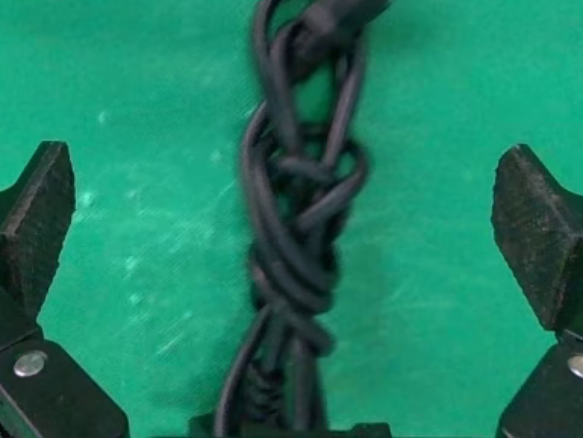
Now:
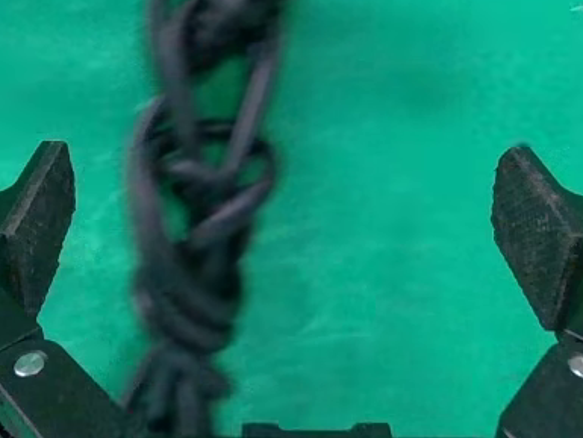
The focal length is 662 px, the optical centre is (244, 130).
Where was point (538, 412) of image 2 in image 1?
on the gripper
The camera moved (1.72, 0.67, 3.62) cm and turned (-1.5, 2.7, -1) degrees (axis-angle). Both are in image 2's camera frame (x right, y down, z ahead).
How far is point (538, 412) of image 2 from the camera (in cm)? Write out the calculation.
Same point in image 1: it moves with the camera, so can't triangulate
Depth by eye ≈ 7.8 cm
